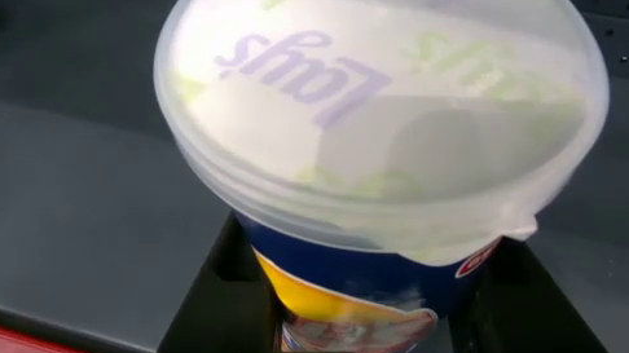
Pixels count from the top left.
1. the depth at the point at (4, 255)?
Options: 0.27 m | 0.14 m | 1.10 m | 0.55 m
0.27 m
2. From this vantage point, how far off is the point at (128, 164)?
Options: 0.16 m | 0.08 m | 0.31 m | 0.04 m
0.31 m
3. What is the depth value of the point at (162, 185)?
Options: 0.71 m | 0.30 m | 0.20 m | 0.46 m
0.30 m
